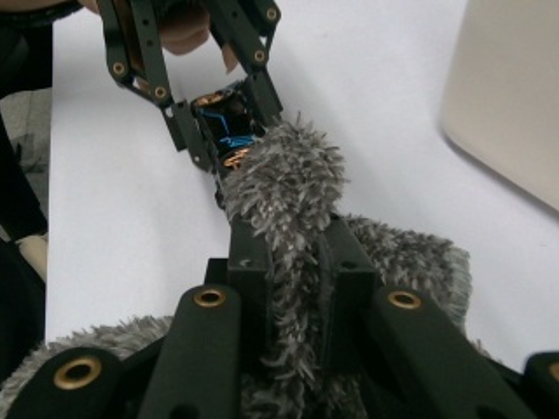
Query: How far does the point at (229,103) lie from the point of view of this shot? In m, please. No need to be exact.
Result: roughly 0.20 metres
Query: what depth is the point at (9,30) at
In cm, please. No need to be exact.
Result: roughly 35 centimetres
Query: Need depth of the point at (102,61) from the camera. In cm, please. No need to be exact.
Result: roughly 36 centimetres
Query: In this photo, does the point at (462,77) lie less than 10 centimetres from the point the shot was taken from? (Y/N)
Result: N
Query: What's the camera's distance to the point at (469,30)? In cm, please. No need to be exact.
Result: roughly 20 centimetres
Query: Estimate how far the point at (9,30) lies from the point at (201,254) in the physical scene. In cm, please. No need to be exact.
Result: roughly 32 centimetres
